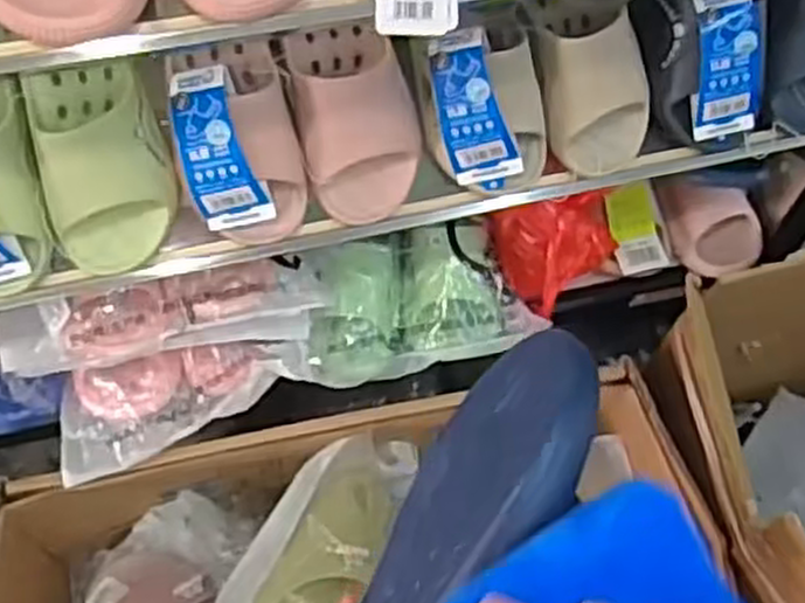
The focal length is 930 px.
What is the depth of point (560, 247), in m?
0.95
